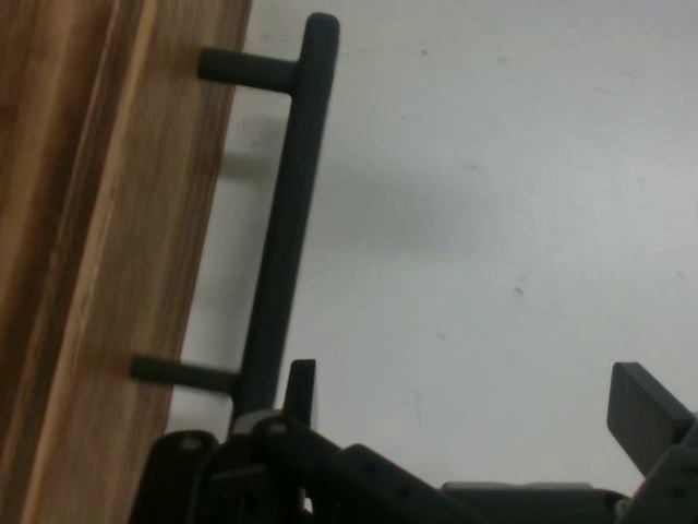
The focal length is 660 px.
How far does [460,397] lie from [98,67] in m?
0.21

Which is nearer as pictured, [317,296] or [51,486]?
[51,486]

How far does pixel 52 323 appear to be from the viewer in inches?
7.50

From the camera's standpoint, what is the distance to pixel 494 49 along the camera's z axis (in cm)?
35.3

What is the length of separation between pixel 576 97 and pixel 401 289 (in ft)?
0.45

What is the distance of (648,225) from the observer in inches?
13.02

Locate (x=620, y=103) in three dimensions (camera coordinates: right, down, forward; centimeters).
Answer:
(13.9, -8.2, 34.3)

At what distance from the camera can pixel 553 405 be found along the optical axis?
1.036 ft

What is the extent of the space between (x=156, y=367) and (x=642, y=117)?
10.49 inches

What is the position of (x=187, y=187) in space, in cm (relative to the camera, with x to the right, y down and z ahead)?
(-7.1, -3.2, 28.8)

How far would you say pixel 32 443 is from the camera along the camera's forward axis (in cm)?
18.5

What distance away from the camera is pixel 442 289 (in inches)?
12.93

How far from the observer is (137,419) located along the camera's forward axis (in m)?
0.27

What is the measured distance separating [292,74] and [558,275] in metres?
0.16

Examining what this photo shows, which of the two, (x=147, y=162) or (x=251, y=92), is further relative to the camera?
(x=251, y=92)

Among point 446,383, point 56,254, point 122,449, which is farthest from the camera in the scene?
point 446,383

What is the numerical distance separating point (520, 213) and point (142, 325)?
191 mm

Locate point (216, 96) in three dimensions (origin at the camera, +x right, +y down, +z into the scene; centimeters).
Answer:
(-6.3, -7.8, 31.5)

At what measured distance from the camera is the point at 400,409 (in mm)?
318

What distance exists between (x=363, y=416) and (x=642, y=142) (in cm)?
19.8

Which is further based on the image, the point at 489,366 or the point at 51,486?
the point at 489,366

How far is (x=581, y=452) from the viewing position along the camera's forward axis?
311 mm

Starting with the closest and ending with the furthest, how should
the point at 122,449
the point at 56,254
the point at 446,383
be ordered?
the point at 56,254 < the point at 122,449 < the point at 446,383
